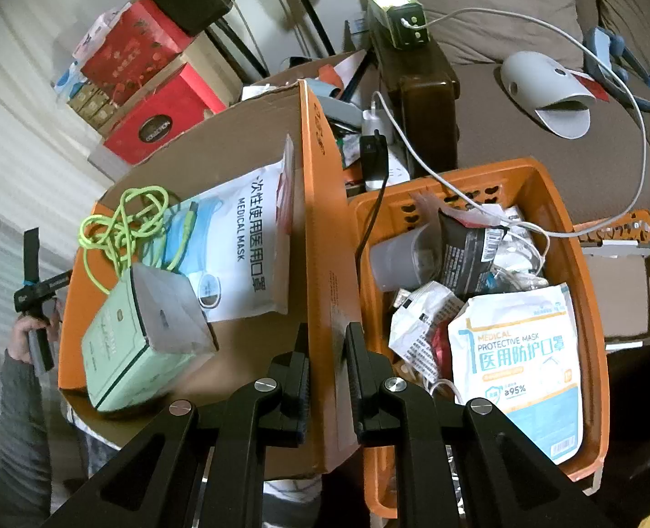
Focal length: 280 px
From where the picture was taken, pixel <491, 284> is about 0.240 m away.
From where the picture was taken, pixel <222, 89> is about 0.664 m away.
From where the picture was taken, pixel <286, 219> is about 0.220 m away.
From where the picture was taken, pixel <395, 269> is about 0.280 m away.
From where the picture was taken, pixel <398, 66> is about 0.316 m away.
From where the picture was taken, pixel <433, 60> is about 0.301 m away.
